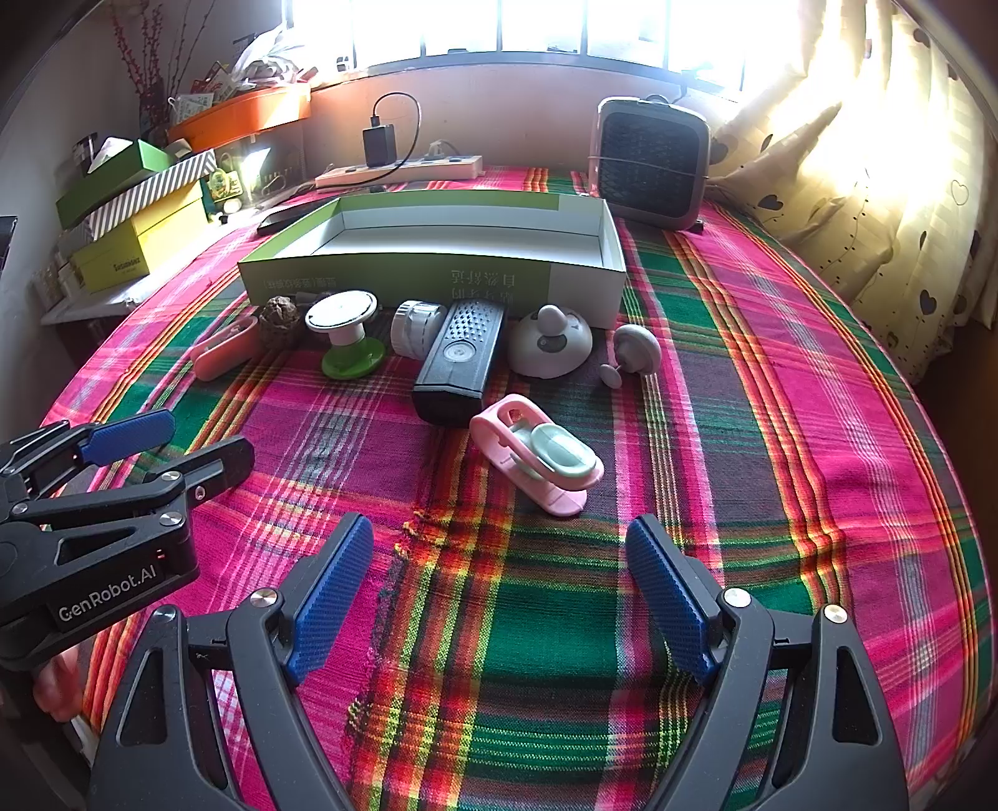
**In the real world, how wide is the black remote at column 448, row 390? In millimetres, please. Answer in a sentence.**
I'd say 25 millimetres.

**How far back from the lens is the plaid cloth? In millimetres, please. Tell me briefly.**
About 90 millimetres.

